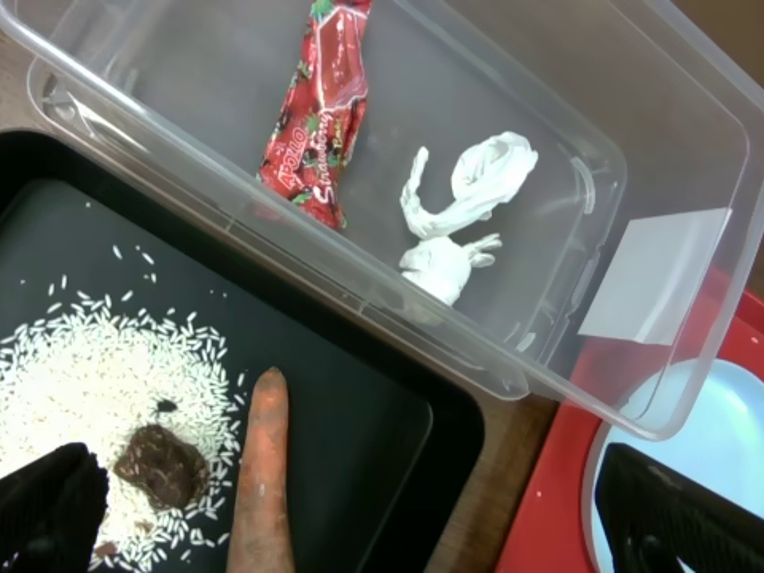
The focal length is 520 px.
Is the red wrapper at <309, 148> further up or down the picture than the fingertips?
Up
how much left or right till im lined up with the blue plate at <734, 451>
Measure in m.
Right: 0.273 m
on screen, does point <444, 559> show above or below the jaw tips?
Below
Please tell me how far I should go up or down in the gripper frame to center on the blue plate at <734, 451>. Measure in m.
Down: 0.191 m
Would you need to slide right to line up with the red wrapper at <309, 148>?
No
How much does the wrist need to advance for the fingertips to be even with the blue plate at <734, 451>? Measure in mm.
205 mm
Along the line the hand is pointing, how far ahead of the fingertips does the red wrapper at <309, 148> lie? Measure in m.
0.205 m
